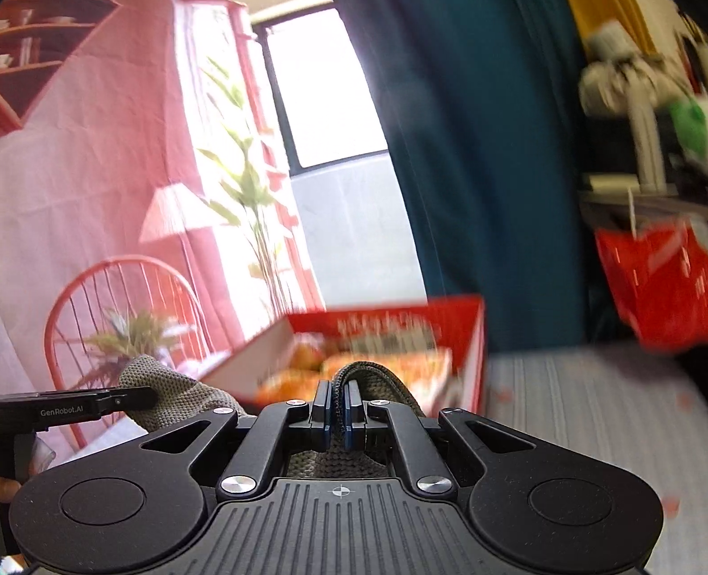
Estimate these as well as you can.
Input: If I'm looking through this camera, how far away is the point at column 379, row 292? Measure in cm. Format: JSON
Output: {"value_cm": 222.7}
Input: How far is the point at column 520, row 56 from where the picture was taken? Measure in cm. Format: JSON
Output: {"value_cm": 32.8}
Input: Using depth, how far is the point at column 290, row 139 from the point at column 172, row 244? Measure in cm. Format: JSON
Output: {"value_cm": 167.3}
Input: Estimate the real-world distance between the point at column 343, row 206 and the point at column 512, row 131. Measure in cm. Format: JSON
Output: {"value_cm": 174.6}
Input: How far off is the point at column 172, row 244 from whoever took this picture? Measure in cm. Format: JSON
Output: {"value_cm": 69.9}
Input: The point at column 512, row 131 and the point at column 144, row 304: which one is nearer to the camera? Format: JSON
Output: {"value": "point at column 512, row 131"}
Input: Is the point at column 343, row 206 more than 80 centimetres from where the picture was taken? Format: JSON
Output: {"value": true}
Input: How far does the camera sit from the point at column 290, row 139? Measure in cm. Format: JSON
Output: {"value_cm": 210.4}
